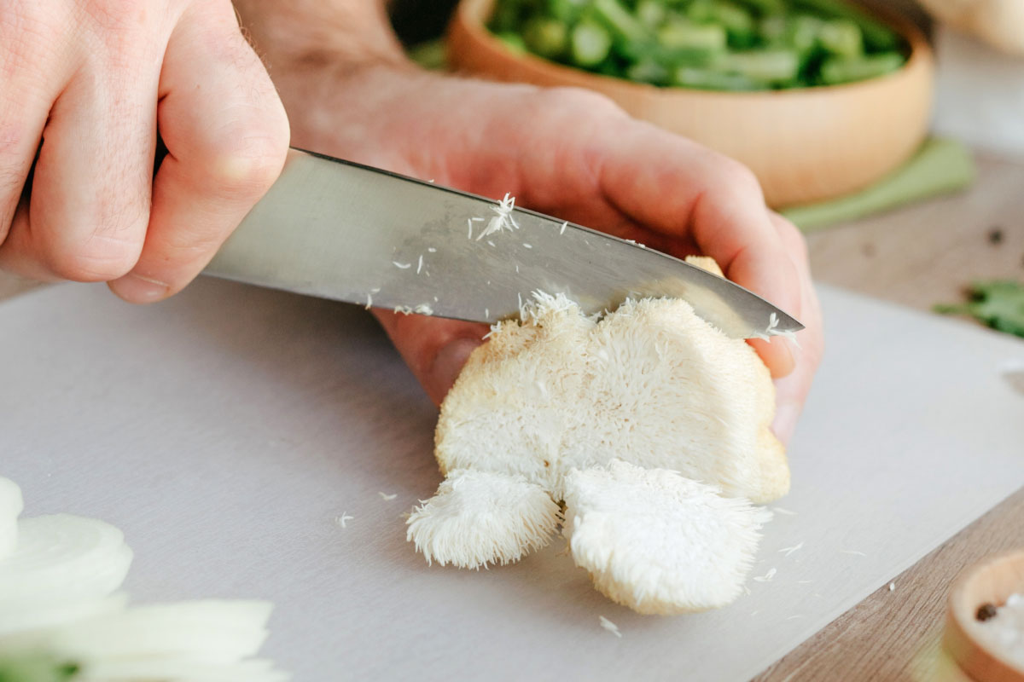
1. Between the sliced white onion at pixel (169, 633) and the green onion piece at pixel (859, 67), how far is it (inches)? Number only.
15.5
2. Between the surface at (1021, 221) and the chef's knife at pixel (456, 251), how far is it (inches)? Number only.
12.0
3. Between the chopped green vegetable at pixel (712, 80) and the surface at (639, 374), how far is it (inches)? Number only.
9.1
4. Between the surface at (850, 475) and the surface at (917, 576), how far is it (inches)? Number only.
1.8
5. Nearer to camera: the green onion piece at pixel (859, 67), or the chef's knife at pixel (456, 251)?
chef's knife
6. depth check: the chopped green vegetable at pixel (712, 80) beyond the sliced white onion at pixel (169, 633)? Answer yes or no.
Yes.
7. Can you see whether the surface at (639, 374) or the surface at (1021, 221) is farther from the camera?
surface at (1021, 221)
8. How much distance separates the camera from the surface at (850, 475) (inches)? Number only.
17.4
